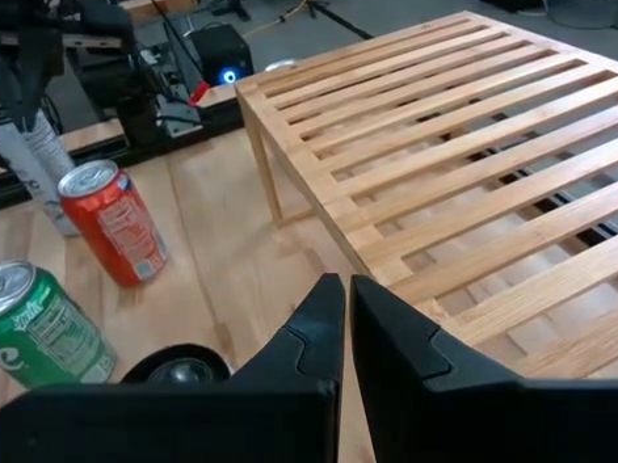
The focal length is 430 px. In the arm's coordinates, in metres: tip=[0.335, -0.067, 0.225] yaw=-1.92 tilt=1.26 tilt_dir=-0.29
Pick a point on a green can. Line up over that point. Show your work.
Green can: at (32, 329)
Where the gripper would land: (374, 418)
Error right in the image ≈ -0.229 m
Error up in the image ≈ 0.106 m
Image right, in the arm's axes = (cos(yaw), sin(yaw)) = (cos(-1.92), sin(-1.92)) = (-0.342, -0.940)
Image up, in the arm's axes = (-sin(yaw), cos(yaw)) = (0.940, -0.342)
Move = error right · image right + error up · image up = -0.229 · (-0.342, -0.940) + 0.106 · (0.940, -0.342) = (0.178, 0.179) m
Goal = tip + move = (0.335, -0.067) + (0.178, 0.179) = (0.513, 0.112) m
Length of the move = √(0.178² + 0.179²) = 0.252 m
Lined up before moving (within 0.02 m)? 0.252 ≥ 0.02, so no
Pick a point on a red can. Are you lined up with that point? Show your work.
Red can: at (101, 201)
Where the gripper would land: (374, 418)
Error right in the image ≈ -0.222 m
Error up in the image ≈ 0.234 m
Image right, in the arm's axes = (cos(yaw), sin(yaw)) = (cos(-1.92), sin(-1.92)) = (-0.342, -0.940)
Image up, in the arm's axes = (-sin(yaw), cos(yaw)) = (0.940, -0.342)
Move = error right · image right + error up · image up = -0.222 · (-0.342, -0.940) + 0.234 · (0.940, -0.342) = (0.296, 0.129) m
Goal = tip + move = (0.335, -0.067) + (0.296, 0.129) = (0.631, 0.062) m
Length of the move = √(0.296² + 0.129²) = 0.323 m
Lined up (within 0.02 m)? 0.323 ≥ 0.02, so no
